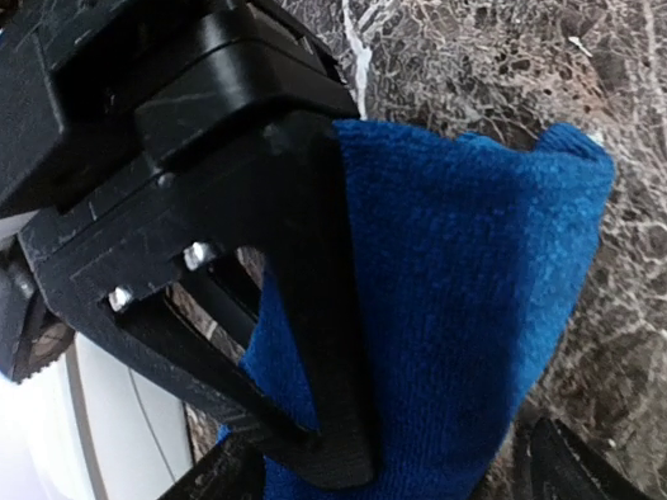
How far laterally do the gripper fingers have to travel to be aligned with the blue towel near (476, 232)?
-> 12 mm right
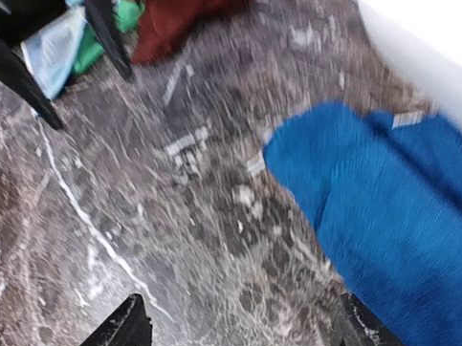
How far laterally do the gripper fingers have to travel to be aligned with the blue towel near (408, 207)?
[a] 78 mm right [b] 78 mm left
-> a
